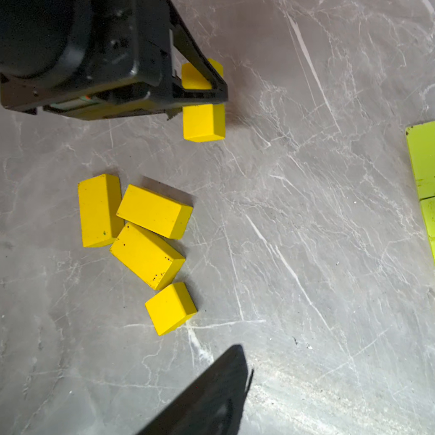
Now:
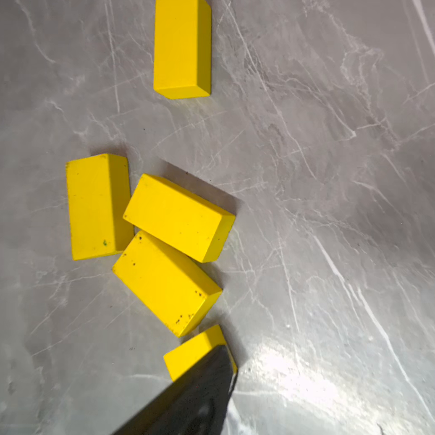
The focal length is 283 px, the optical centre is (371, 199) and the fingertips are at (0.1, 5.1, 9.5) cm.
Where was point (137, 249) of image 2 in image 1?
[126, 234]
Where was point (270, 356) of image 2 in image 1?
[219, 299]
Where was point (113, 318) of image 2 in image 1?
[111, 287]
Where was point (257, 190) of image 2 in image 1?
[207, 188]
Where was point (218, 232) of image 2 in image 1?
[179, 217]
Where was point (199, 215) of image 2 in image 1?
[166, 206]
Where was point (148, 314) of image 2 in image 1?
[135, 280]
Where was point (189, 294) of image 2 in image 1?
[161, 260]
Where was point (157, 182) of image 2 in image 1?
[138, 189]
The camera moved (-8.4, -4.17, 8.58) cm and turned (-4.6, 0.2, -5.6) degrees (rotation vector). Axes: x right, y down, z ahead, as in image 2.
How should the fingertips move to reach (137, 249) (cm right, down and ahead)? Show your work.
Same point in image 1: (126, 234)
Lens distortion: small
Corrected for the turn = (126, 234) rotated by (4.6, -0.2, 5.6) degrees = (124, 187)
Disparity in y = 187 - 249 = -62 px
Pixels from centre = 187 - 199 = -12 px
Depth = (focal length * move down - pixels from centre * move ahead) / disparity = (283 * (-4.17) - (-12) * 8.58) / (-62) = (-1180.11 - (-102.96)) / (-62) = -1077.15 / (-62) = 17.4 cm
Right of the camera ≈ -14.5 cm
Down from the camera ≈ 2.9 cm
From the fingertips = (right, down, depth) - fingertips = (-14.5, 2.9, 17.4) - (0.1, 5.1, 9.5) = (-14.6, -2.2, 7.9) cm
Between the fingers? no
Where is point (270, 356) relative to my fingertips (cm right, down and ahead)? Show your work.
Same point in image 1: (219, 299)
Lens distortion: small
Corrected for the turn = (219, 299) rotated by (4.6, -0.2, 5.6) degrees = (213, 259)
Disparity in y = 259 - 356 = -97 px
Pixels from centre = 259 - 199 = 60 px
Depth = (focal length * move down - pixels from centre * move ahead) / disparity = (283 * (-4.17) - 60 * 8.58) / (-97) = (-1180.11 - 514.8) / (-97) = -1694.91 / (-97) = 17.5 cm
Right of the camera ≈ -6.3 cm
Down from the camera ≈ 9.0 cm
From the fingertips = (right, down, depth) - fingertips = (-6.3, 9.0, 17.5) - (0.1, 5.1, 9.5) = (-6.4, 3.9, 8.0) cm
Between the fingers? no
